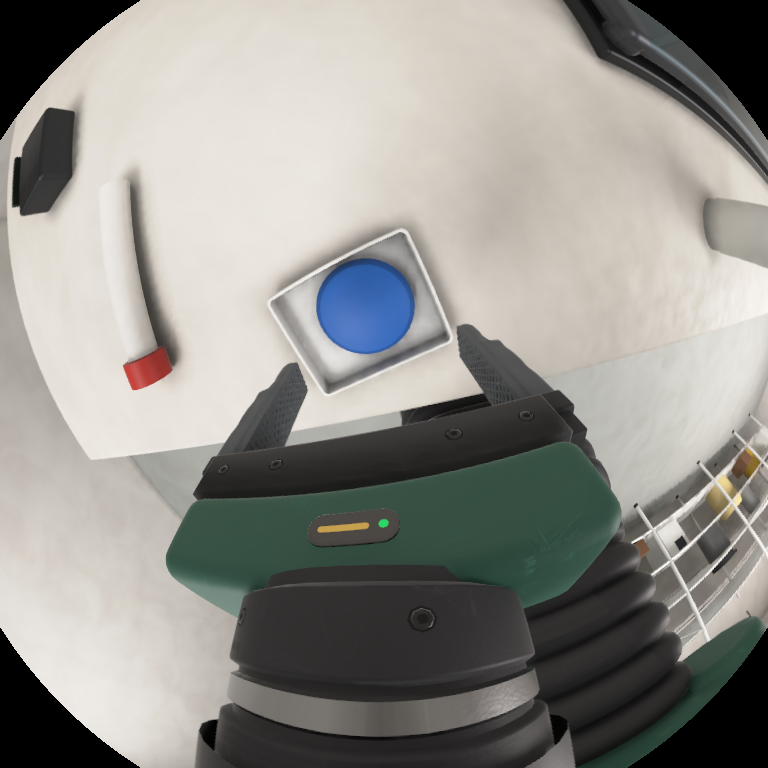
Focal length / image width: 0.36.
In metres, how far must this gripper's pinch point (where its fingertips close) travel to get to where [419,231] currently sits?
0.16

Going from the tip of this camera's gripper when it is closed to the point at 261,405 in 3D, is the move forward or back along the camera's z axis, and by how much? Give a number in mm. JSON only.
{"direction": "back", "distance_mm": 52}

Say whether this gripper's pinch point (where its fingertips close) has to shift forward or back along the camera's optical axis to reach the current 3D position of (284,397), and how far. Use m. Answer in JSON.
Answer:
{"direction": "back", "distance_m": 0.033}

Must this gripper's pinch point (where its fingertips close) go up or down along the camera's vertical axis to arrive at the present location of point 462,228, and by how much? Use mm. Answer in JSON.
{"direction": "up", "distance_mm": 147}

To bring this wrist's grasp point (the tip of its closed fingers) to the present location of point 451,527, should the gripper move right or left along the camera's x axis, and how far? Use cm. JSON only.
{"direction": "right", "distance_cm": 1.6}

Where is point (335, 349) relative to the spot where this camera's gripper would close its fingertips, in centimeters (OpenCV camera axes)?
(-5.2, -2.2, 12.3)

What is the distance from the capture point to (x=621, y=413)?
1449mm

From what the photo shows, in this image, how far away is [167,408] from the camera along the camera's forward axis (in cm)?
34.8

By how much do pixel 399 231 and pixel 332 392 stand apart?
187 millimetres

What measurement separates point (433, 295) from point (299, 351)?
0.501 feet

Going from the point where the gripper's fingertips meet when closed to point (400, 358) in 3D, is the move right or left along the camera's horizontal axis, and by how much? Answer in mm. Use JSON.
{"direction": "right", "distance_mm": 22}

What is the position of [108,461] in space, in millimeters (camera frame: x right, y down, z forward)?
(-2218, 624, 1339)

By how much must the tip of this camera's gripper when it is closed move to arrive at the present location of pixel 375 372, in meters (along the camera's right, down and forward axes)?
(-0.006, 0.004, 0.115)

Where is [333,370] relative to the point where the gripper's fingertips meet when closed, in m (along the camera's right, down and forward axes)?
(-0.056, 0.001, 0.135)

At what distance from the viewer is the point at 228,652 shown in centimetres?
159.5

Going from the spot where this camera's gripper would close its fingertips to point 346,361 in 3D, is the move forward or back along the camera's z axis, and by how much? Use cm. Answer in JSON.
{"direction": "forward", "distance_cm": 13.0}

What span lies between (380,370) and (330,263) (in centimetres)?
12.5

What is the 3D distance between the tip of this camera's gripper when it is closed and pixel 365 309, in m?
0.10

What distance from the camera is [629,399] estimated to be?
1.40 m

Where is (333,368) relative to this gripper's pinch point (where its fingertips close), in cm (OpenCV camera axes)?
(-5.6, -0.1, 13.4)
